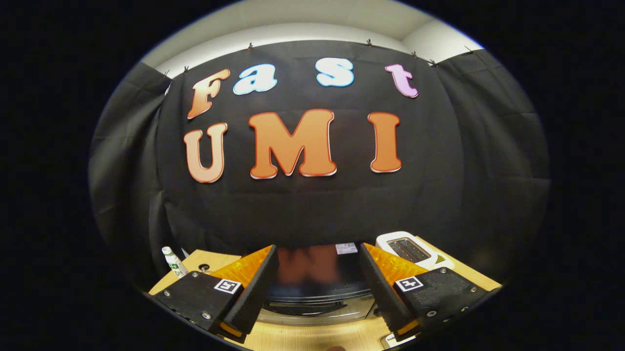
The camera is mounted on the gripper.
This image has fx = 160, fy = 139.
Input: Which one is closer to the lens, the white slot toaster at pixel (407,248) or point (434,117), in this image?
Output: white slot toaster at pixel (407,248)
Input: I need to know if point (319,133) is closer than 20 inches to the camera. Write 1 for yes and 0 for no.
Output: 0
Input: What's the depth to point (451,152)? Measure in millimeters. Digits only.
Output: 649
